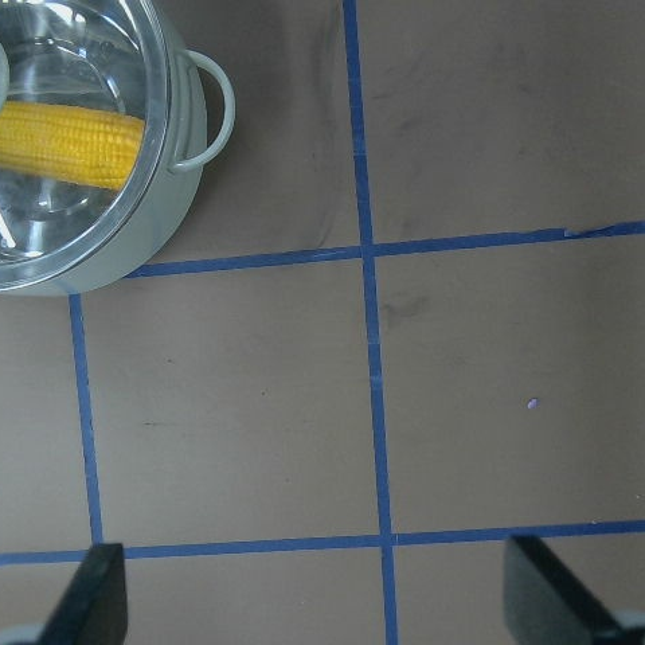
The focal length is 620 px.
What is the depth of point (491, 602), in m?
0.508
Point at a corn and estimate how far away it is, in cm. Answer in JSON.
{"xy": [82, 147], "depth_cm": 41.3}
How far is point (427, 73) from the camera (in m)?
0.480
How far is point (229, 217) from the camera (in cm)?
50.1
